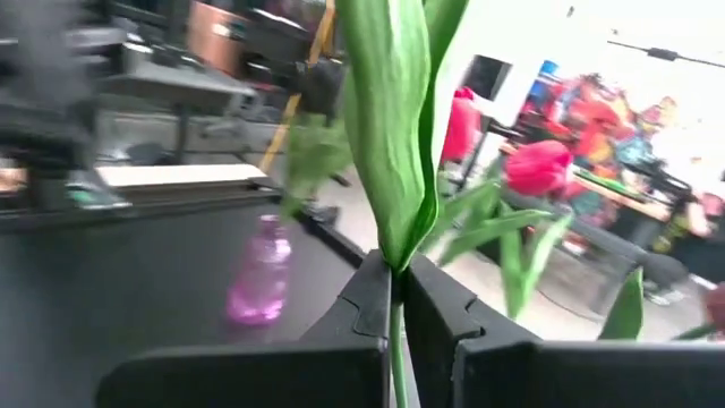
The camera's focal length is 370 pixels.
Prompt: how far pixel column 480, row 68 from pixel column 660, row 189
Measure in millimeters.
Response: 1831 millimeters

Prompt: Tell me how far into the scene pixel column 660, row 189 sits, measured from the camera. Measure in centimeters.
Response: 298.2 centimeters

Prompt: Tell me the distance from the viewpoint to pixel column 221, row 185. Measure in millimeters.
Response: 708 millimeters

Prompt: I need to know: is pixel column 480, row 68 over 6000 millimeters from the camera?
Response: No

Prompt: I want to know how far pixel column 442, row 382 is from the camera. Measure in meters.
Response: 0.066 meters

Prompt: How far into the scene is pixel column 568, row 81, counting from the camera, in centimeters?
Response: 371.9 centimeters

